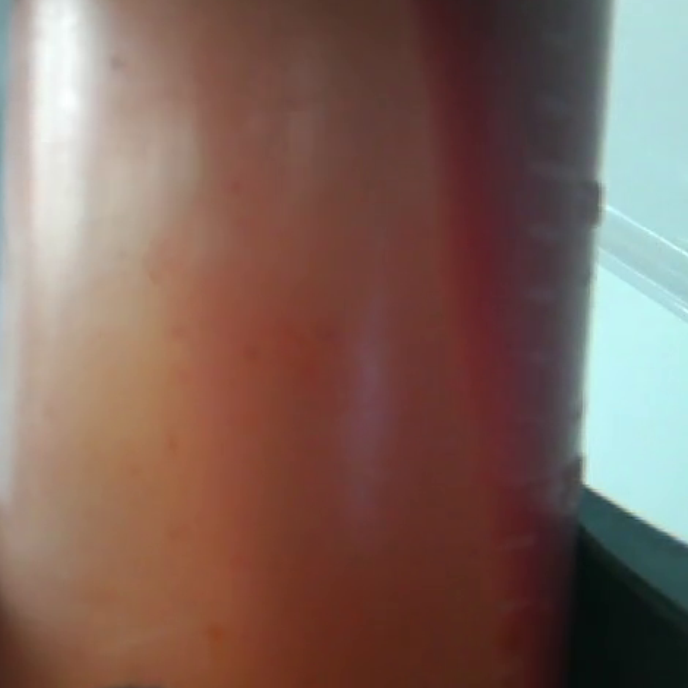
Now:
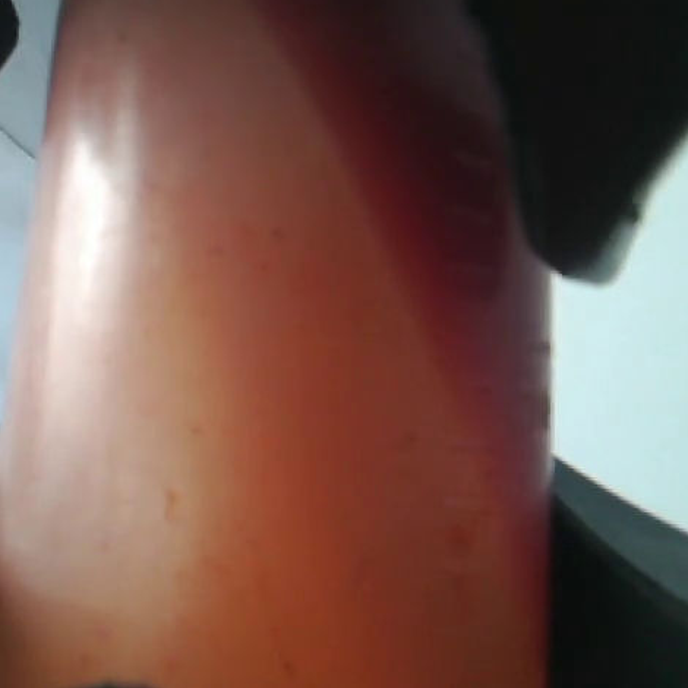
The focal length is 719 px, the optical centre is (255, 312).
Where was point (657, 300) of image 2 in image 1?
[608, 456]
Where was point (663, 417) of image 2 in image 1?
hidden
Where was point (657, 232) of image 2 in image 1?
[606, 387]
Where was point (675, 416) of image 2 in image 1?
hidden
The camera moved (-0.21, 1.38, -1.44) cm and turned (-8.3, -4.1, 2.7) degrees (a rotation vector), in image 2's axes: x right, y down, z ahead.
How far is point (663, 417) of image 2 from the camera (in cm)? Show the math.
In image 1: hidden, so can't triangulate
Depth: about 33.3 cm
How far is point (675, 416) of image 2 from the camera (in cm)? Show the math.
In image 1: hidden, so can't triangulate
Depth: about 32.6 cm
